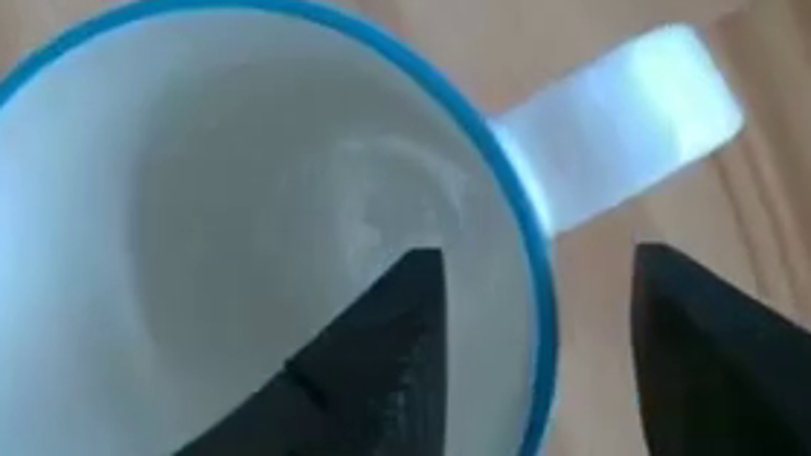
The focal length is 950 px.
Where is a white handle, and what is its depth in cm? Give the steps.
Location: (632, 114)
Endpoints: (587, 67), (652, 184)
Span in pixels = √((652 - 587)² + (184 - 67)²) = 134 px
Real span ≈ 1.7 cm
Depth = focal length · real span / span in pixels = 950 · 1.7 / 134 = 12.1 cm
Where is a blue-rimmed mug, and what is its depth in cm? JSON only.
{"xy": [77, 201], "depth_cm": 13.8}
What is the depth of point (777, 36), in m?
0.21
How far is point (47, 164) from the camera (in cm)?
13.0
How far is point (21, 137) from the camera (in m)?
0.12
